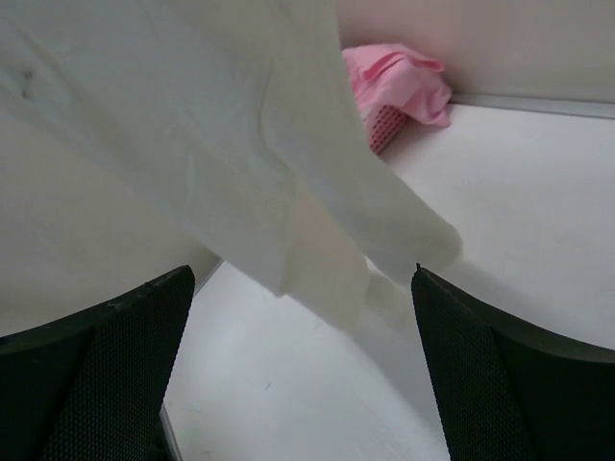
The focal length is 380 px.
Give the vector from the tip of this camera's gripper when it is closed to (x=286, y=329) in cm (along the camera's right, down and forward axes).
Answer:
(-3.7, 13.0, 40.1)

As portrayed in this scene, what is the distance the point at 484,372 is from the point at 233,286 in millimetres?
632

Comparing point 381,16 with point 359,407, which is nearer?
point 359,407

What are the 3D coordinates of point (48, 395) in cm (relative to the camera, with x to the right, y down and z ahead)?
(-5.0, 3.1, 7.0)

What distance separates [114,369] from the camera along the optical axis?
9.3 centimetres

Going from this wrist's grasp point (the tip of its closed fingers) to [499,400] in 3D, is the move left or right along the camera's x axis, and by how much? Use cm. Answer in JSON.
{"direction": "right", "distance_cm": 4.4}

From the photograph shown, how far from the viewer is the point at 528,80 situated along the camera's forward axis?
0.544 metres

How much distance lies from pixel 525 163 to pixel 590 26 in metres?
0.163

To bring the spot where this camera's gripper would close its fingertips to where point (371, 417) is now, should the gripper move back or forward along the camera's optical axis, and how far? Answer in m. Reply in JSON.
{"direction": "forward", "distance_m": 0.257}

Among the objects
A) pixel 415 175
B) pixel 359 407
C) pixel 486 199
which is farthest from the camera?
pixel 415 175

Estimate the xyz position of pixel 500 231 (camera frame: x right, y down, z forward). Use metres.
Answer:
(0.215, 0.005, 0.439)

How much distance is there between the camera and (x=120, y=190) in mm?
665

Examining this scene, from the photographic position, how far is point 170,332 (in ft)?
0.417

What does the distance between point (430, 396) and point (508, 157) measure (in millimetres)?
317

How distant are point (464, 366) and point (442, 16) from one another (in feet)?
1.979

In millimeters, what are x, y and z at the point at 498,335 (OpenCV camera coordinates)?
(40, 24, 82)

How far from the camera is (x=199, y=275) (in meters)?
0.802

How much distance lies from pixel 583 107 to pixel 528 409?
53.0 cm

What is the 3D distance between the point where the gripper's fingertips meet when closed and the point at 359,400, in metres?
0.332

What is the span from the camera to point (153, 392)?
0.114 metres

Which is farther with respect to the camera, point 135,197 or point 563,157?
point 135,197

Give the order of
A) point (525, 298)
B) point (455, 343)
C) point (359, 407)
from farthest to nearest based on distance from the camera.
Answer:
point (359, 407) → point (525, 298) → point (455, 343)

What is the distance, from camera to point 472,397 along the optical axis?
0.302ft

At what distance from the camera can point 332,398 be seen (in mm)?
446

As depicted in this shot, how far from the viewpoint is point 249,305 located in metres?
0.630

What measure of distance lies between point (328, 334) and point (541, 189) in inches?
12.49

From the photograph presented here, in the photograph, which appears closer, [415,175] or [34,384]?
[34,384]
